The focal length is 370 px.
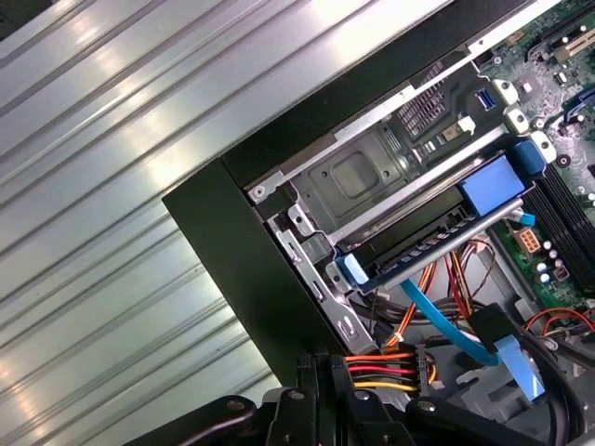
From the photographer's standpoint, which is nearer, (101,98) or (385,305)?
(385,305)

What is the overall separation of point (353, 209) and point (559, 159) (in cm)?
18.7

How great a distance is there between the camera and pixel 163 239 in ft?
1.19

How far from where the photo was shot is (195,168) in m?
0.36

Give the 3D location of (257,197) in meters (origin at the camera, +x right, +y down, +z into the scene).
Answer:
(-0.020, -0.015, 0.184)

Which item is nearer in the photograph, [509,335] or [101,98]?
[509,335]

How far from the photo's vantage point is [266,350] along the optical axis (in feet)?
0.59

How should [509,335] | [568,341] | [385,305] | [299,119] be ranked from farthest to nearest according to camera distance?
[568,341]
[385,305]
[299,119]
[509,335]

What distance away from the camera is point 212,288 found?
36.1 centimetres

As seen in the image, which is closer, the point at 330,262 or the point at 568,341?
the point at 330,262

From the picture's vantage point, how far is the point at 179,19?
355mm

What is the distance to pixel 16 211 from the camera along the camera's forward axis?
37.1 centimetres

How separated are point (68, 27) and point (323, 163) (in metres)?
0.29

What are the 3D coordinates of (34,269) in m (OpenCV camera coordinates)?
(-0.268, 0.043, 0.370)

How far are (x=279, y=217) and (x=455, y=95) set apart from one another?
131 millimetres

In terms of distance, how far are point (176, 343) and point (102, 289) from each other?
9.2 cm

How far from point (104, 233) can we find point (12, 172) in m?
0.12

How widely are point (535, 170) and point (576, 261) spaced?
0.636 feet

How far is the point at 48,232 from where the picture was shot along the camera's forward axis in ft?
1.21

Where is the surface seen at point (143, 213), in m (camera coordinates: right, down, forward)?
(-0.153, -0.014, 0.365)

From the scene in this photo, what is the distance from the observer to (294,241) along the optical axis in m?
0.18

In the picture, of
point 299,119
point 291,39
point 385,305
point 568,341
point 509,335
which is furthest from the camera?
point 291,39

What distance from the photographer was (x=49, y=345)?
1.213 ft
